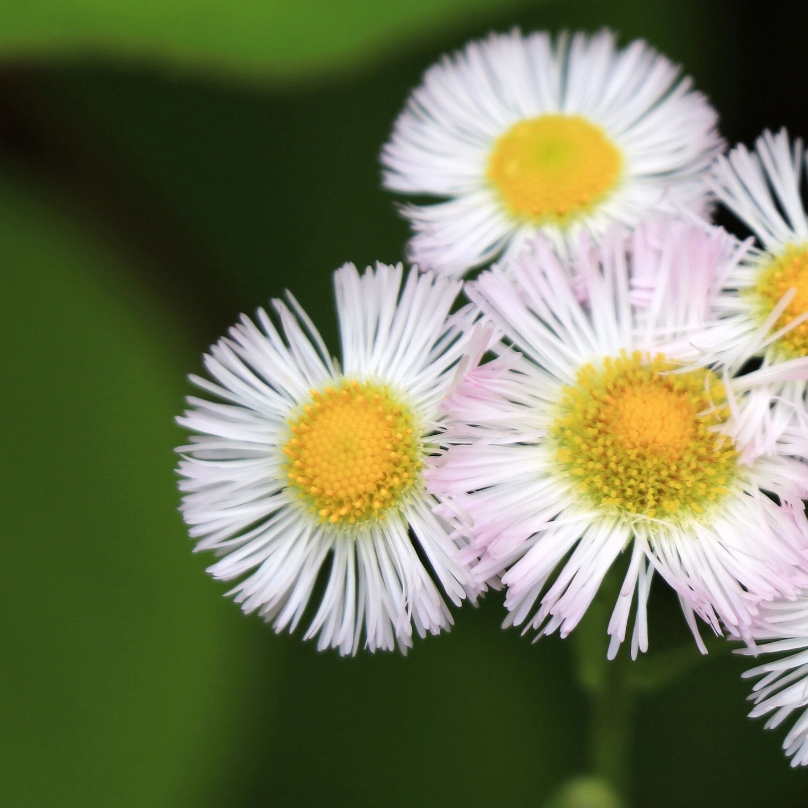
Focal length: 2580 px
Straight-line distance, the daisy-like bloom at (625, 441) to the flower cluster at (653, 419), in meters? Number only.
0.002

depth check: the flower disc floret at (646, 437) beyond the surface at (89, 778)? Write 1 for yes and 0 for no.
0

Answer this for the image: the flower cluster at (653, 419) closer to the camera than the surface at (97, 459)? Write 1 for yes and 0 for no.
1

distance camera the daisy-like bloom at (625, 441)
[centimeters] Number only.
12.9

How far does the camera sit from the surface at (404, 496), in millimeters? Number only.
129

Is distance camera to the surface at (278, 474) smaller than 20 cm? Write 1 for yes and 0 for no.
1

